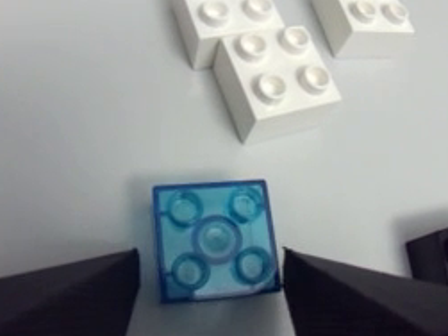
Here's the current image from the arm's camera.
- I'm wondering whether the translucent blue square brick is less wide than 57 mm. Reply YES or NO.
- YES
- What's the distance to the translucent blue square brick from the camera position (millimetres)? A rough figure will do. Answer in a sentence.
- The z-distance from the camera to the translucent blue square brick is 100 mm.
